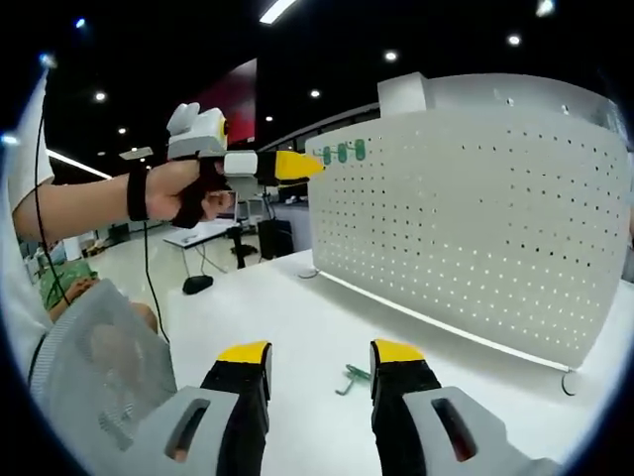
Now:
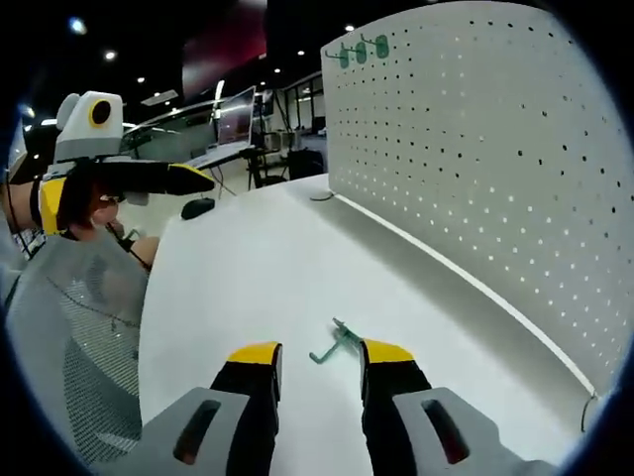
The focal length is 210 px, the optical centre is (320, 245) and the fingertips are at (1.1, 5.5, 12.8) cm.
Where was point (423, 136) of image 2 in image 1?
[394, 224]
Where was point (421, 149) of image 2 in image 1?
[393, 234]
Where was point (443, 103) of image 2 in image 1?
[410, 199]
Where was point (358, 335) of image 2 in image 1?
[364, 374]
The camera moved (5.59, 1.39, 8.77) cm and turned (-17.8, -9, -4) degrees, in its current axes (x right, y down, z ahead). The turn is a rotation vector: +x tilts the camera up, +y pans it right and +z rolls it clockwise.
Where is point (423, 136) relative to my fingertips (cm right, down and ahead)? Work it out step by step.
In image 1: (394, 224)
Lens distortion: too large to triangulate
Estimated depth ≈ 22.5 cm
Right of the camera ≈ 13.6 cm
Down from the camera ≈ -14.3 cm
Offset = (right, down, depth) - fingertips = (13.6, -14.3, 22.5) - (1.1, 5.5, 12.8) = (12.5, -19.8, 9.7) cm
Would closing now pinch that exact spot? no
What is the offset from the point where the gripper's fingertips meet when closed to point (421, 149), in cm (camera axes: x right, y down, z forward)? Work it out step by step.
In image 1: (393, 234)
Lens distortion: too large to triangulate
Estimated depth ≈ 23.8 cm
Right of the camera ≈ 13.7 cm
Down from the camera ≈ -13.0 cm
Offset = (right, down, depth) - fingertips = (13.7, -13.0, 23.8) - (1.1, 5.5, 12.8) = (12.6, -18.5, 11.0) cm
Would closing now pinch that exact spot? no
